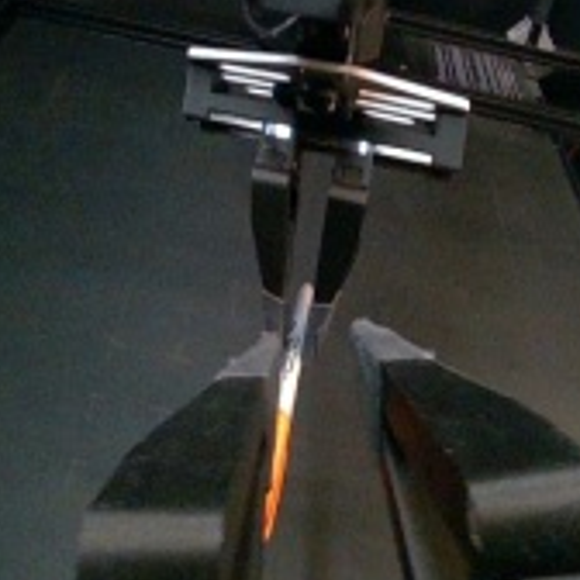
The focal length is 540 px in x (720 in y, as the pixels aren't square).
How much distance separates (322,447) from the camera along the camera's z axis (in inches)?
16.05

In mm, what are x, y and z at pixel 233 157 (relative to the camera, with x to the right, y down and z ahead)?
(-63, -111, 598)

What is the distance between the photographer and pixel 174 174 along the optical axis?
0.568m

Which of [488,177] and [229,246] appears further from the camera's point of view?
[488,177]

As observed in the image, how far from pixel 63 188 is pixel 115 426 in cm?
22.6

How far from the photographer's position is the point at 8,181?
0.528m

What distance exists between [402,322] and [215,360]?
0.556ft

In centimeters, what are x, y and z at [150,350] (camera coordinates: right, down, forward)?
(-11.2, 3.6, 43.6)

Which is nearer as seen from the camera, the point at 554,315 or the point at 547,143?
the point at 554,315

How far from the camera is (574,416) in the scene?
0.454 meters

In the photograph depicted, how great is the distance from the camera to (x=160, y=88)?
66.1cm

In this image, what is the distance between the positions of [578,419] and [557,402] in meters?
0.019

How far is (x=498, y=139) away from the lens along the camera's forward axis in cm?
70.1

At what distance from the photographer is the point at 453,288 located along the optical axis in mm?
525

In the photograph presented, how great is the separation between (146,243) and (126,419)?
0.148 metres

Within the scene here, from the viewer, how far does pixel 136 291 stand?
470 millimetres

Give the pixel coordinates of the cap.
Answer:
(281, 433)

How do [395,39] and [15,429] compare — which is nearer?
[15,429]
